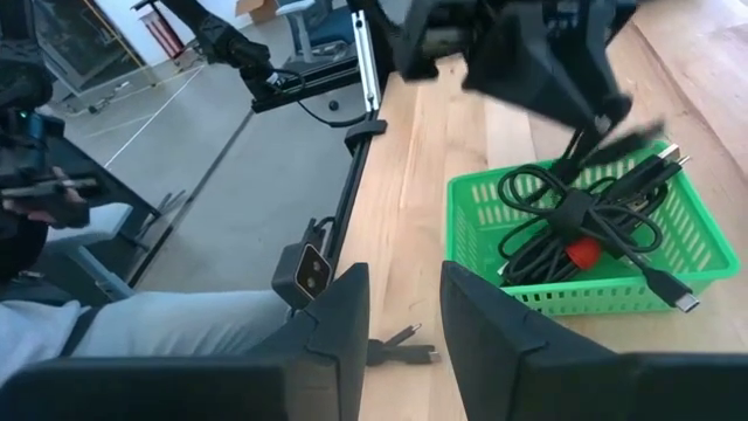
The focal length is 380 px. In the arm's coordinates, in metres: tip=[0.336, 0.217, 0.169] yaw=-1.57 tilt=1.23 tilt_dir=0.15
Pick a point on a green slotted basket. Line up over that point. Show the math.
Green slotted basket: pixel (561, 297)
Spot straight below the gripper: below the image
Gap right in the image ≈ 0.056 m
Gap up in the image ≈ 0.067 m
Image right, in the arm's axes = (cos(yaw), sin(yaw)) = (cos(-1.57), sin(-1.57)) = (0.001, -1.000)
Image up, in the arm's axes = (-sin(yaw), cos(yaw)) = (1.000, 0.001)
Move = gap right * image right + gap up * image up = 0.056 * (0.001, -1.000) + 0.067 * (1.000, 0.001) = (0.067, -0.056) m
Target = tip + move = (0.336, 0.217) + (0.067, -0.056) = (0.403, 0.161) m
Distance to move = sqrt(0.067^2 + (-0.056)^2) = 0.087 m
Lined up already (within 0.02 m)? 0.087 >= 0.02, so no
